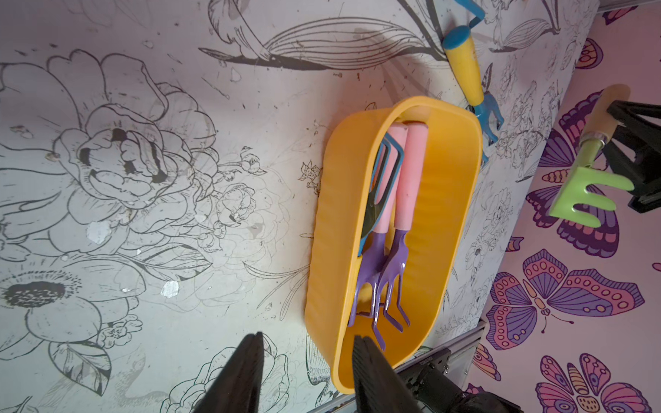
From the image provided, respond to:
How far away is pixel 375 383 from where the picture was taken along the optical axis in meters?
0.07

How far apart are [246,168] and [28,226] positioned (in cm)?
11.9

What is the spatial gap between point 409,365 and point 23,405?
1.611 ft

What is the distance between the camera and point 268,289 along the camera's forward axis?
0.722 ft

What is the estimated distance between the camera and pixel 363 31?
0.697ft

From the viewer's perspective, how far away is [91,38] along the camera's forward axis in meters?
0.11

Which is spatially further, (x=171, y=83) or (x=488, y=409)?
(x=488, y=409)

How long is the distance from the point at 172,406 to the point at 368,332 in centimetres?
20.0

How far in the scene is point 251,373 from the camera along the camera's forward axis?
0.08m

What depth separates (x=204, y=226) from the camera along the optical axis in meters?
0.17

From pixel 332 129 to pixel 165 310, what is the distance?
185 mm

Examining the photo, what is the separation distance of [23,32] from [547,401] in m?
0.92

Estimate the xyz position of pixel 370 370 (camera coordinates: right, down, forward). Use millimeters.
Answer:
(12, 48, 78)

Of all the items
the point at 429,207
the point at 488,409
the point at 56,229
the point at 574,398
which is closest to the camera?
the point at 56,229

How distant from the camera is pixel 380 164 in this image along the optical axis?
18.6 cm

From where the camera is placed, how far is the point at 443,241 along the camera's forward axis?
28.1cm

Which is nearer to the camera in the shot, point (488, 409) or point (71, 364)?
point (71, 364)

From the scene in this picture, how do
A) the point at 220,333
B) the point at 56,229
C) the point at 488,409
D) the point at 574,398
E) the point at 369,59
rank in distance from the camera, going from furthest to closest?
the point at 574,398
the point at 488,409
the point at 369,59
the point at 220,333
the point at 56,229

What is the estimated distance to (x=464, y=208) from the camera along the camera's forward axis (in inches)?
10.52

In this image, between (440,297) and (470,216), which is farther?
(470,216)

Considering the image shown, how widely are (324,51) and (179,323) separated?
0.22 meters

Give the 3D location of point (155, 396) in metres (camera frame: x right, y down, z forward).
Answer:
(-0.136, 0.138, 0.180)

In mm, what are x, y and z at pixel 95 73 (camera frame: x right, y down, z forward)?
(-120, -64, 117)
